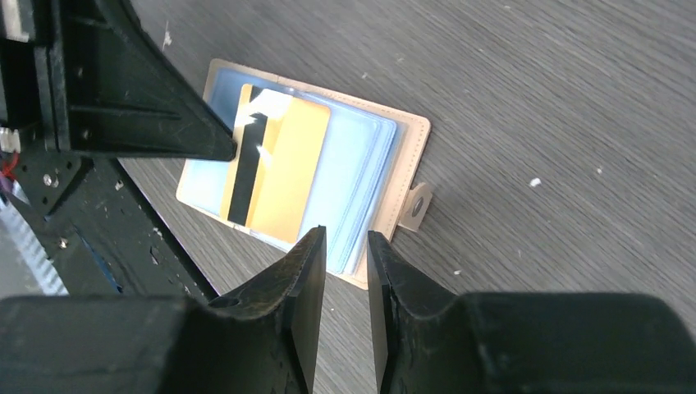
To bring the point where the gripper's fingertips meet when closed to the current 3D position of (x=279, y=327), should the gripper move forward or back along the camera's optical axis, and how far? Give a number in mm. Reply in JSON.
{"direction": "back", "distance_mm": 84}

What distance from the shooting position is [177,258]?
0.846 ft

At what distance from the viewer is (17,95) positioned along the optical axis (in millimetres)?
153

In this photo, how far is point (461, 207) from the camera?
19.3 cm

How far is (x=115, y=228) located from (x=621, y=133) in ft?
1.117

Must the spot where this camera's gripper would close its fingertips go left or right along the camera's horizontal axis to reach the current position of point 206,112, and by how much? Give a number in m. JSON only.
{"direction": "left", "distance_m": 0.076}

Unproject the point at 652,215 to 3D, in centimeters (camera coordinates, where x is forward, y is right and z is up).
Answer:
(16.5, 14.2, -0.8)

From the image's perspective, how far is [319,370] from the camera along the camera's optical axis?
217mm

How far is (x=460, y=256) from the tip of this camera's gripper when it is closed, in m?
0.078

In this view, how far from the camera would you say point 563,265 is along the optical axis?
17.6 centimetres

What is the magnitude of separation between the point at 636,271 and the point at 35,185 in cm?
43.0

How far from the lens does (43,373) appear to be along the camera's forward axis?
0.030 m

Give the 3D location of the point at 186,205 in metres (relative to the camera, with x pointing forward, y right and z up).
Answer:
(0.258, -0.119, -0.005)

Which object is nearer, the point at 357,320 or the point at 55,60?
the point at 55,60

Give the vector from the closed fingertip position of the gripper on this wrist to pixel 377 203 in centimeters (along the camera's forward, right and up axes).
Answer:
(5.2, 1.8, 1.4)

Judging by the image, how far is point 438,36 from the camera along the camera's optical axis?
0.664ft

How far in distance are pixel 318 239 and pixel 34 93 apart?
0.149m

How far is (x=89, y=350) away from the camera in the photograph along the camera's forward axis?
3.1cm

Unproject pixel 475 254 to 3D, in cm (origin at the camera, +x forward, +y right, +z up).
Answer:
(19.0, 6.7, -3.0)

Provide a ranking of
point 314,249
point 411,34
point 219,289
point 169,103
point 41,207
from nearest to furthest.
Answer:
point 314,249
point 169,103
point 411,34
point 219,289
point 41,207

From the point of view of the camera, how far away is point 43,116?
16.1 cm

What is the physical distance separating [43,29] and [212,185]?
11.4 centimetres

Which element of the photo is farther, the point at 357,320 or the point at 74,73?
the point at 357,320

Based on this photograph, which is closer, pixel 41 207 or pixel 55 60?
pixel 55 60

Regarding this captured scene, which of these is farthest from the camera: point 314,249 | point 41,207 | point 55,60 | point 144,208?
point 41,207

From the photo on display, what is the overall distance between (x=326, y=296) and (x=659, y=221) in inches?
6.89

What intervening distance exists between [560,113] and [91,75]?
9.14 inches
